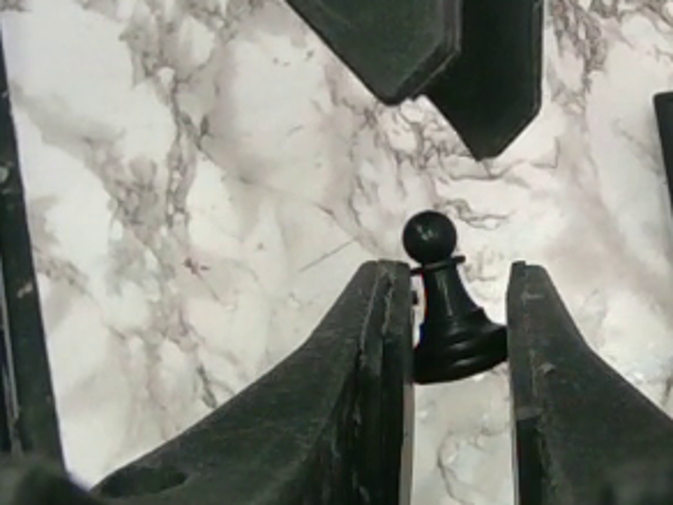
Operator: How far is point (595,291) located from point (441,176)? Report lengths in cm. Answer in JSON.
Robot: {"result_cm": 10.0}
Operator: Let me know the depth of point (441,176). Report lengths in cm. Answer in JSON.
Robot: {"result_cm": 47.8}
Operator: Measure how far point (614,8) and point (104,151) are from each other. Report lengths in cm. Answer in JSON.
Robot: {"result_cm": 28.2}
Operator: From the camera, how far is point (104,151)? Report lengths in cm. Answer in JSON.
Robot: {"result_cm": 55.9}
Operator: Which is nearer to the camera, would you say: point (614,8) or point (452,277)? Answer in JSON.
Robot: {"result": "point (452,277)"}
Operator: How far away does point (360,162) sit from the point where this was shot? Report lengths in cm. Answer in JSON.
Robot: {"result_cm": 49.9}
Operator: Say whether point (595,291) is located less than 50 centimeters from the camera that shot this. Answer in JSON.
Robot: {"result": true}
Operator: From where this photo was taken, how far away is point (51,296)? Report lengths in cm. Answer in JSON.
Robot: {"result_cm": 51.4}
